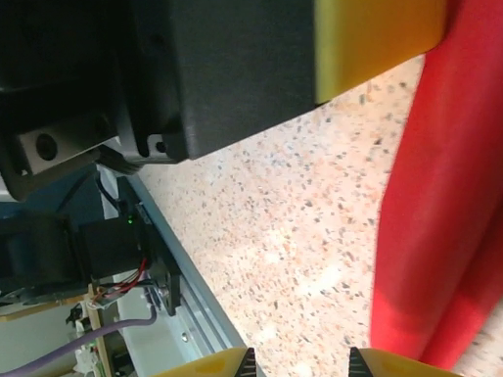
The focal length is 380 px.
Input: Side offset from my fingertips to the red paper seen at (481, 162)?
Output: right by 3.9 cm
Input: tcp to the red paper along the approach axis, how far
Output: around 1.3 cm
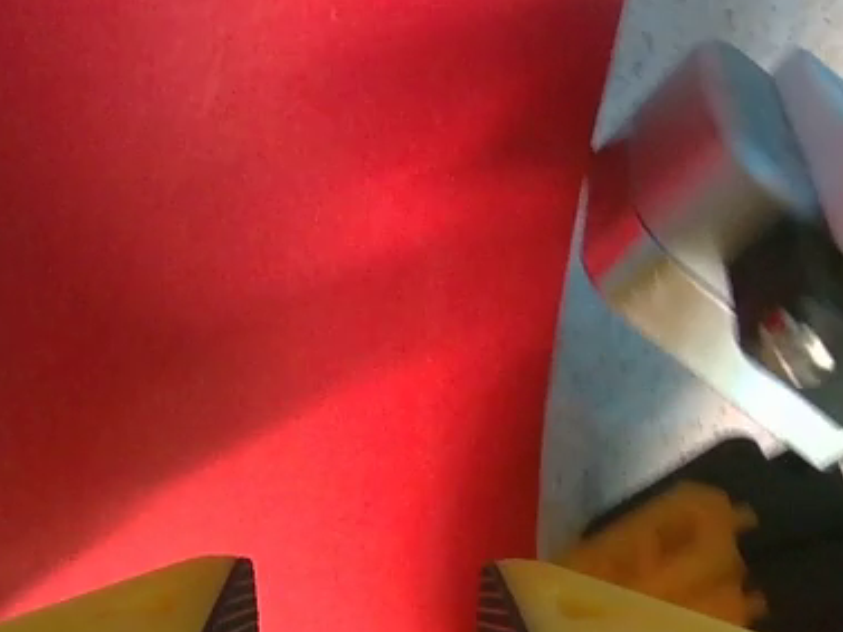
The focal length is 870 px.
Input: Side offset from my fingertips to the metal bracket seen at (716, 226)?
Output: right by 3.5 cm
Input: tcp to the metal bracket seen at (716, 226) along the approach axis, how far
Output: around 1.4 cm
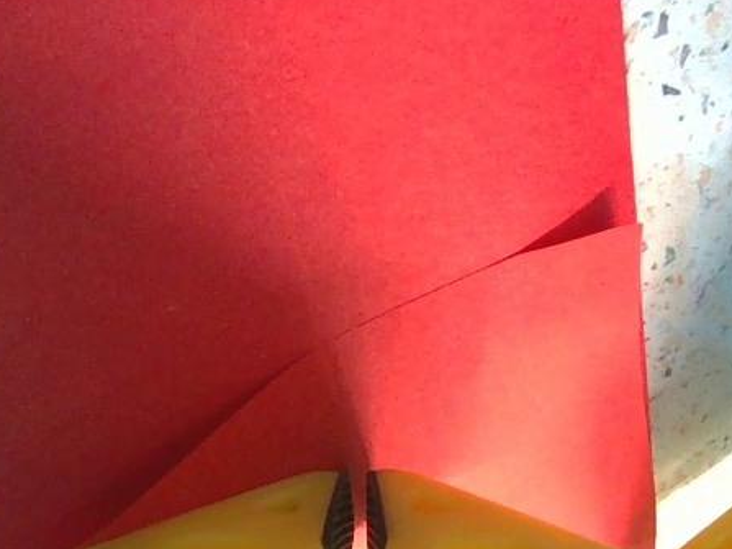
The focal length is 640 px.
Input: Side offset from my fingertips to the paper seen at (231, 118)?
Output: left by 1.3 cm
